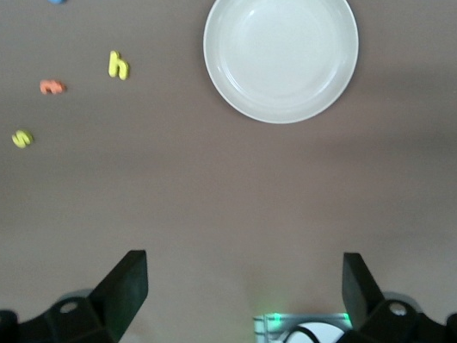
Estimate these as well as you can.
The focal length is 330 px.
**How far ahead of the fingertips is the plate near (280,40), measured along the gripper's pointing direction?**
Roughly 0.297 meters

**Which way, up or down in the wrist camera picture, should the jaws move so they point straight at the plate near (280,40)?**
Up

**Right or left: which way to slide the gripper toward the plate near (280,40)?**
Right

